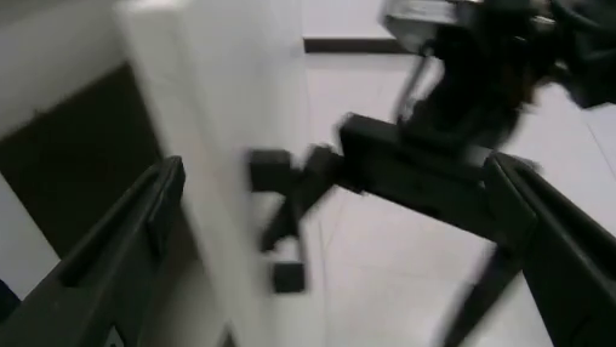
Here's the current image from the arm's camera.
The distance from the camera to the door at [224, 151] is 16.1 cm.
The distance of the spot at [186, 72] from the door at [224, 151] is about 3.8 cm.
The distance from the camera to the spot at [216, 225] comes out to 16.9 cm.
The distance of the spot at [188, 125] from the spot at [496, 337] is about 89.0 cm.
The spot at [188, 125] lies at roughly 14.4 cm from the camera.
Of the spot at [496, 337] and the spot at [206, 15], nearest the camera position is the spot at [206, 15].
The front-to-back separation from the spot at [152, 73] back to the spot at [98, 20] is 9.8 cm.
